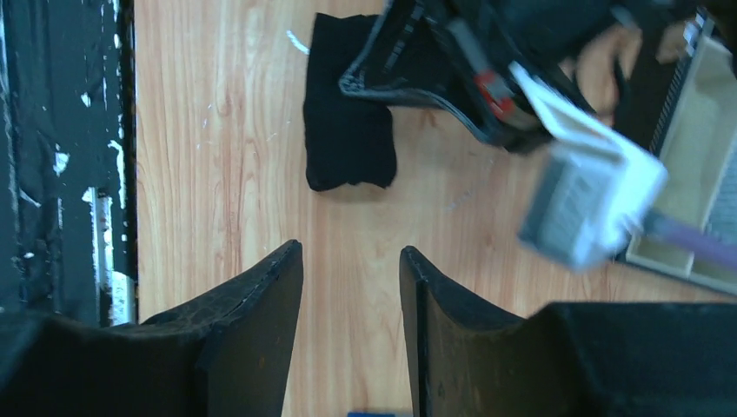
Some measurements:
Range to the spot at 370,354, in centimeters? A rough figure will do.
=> 29
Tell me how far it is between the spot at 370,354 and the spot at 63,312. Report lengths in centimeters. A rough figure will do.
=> 22
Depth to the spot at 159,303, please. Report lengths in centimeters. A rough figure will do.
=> 26
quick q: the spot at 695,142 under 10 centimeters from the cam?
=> No
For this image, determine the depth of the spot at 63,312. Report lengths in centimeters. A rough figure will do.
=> 25
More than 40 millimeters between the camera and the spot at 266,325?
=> Yes
